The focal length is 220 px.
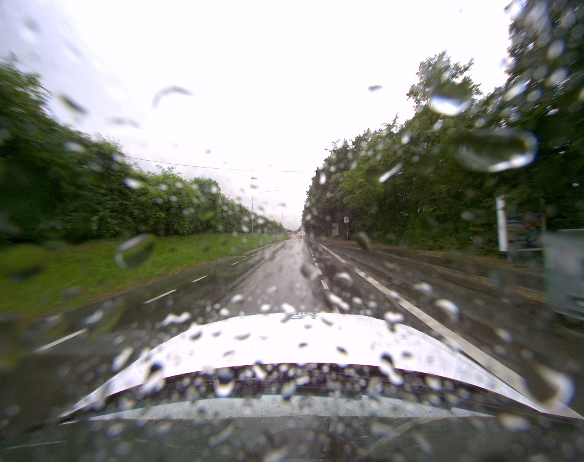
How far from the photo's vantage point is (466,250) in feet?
33.6

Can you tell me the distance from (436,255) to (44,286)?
14.1 meters

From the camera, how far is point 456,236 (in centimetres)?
1096

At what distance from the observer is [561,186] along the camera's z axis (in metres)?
7.34

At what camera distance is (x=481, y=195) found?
939 cm

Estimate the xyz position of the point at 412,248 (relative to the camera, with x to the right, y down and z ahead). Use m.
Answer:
(7.58, 1.19, 14.19)

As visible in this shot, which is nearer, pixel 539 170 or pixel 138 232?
pixel 539 170

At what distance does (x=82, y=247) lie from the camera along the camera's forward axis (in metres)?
7.19

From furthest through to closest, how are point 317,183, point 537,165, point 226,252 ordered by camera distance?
point 317,183 > point 226,252 > point 537,165

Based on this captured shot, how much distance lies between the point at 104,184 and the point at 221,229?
481 inches

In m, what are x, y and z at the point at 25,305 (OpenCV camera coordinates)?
(-5.13, 1.41, 4.13)

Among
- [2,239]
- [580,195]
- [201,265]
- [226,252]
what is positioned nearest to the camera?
[2,239]

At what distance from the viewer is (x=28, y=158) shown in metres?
5.53

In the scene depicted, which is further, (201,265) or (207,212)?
(207,212)

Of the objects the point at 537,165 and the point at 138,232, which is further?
the point at 138,232

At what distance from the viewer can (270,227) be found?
2093 inches

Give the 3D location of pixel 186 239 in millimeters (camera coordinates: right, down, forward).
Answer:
(-6484, 547, 12952)

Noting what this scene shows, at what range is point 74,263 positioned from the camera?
6335 millimetres

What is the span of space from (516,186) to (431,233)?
4.52 m

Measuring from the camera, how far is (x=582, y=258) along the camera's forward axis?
2875 millimetres

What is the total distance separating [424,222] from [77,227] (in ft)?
52.8

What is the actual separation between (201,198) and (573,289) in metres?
16.7

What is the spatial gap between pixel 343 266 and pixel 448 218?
6.75 metres
